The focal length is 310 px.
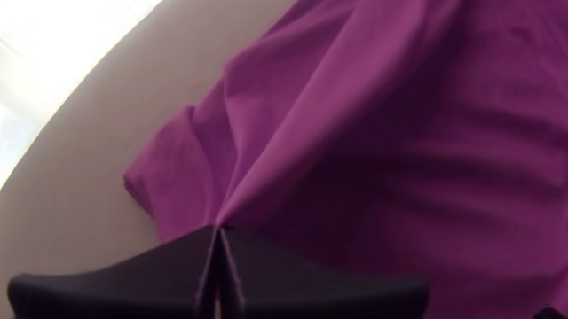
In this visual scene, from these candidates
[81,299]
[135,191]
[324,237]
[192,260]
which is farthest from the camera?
[135,191]

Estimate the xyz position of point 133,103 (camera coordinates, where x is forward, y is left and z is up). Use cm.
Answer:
(25.0, 13.5, 5.2)

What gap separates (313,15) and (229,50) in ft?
0.258

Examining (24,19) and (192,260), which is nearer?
(192,260)

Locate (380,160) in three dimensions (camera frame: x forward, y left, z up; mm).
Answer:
(172, -56, -1)

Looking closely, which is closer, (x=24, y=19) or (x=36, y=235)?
(x=36, y=235)

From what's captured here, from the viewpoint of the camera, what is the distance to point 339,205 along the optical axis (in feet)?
0.567

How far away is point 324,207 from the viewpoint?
0.173m

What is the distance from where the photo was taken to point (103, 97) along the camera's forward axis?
26.4cm

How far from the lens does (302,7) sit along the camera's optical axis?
0.790ft

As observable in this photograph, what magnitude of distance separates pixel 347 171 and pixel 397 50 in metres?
0.088

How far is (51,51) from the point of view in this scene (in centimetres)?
33.7

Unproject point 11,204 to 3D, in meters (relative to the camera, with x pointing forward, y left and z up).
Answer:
(0.240, 0.301, -0.055)

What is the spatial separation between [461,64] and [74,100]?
375 mm

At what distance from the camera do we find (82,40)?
36.6 centimetres

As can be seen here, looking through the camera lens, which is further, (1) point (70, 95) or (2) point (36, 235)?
(1) point (70, 95)

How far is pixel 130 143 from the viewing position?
232 millimetres

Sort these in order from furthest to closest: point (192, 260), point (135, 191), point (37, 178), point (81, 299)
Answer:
point (37, 178)
point (135, 191)
point (192, 260)
point (81, 299)

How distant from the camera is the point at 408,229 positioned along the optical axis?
0.516 feet

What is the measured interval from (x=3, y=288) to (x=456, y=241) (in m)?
0.397

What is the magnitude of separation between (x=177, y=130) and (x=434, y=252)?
0.174m

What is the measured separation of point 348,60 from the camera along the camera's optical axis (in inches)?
7.39

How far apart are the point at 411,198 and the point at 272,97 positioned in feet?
0.344
